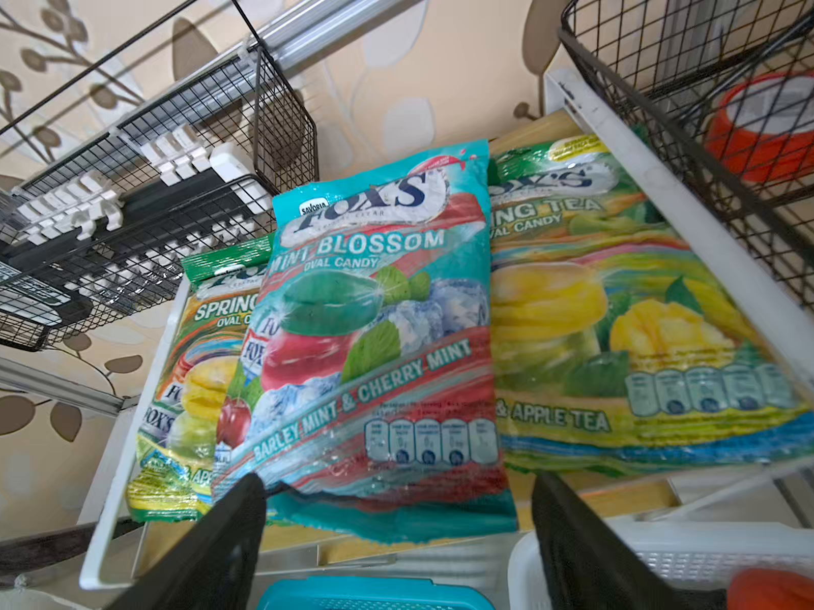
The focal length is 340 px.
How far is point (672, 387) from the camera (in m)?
0.103
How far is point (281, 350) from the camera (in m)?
0.139
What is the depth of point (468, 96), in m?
0.381
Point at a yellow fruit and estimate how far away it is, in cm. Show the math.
Location: (667, 337)
Opposite edges: (672, 302), (672, 368)
Span in the image = 368 - 302 = 66 px
Actual span: about 2.0 cm
Depth = focal length * actual span / span in the image = 340 * 2.0 / 66 = 10.3 cm
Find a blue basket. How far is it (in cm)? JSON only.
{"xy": [321, 591], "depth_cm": 34.9}
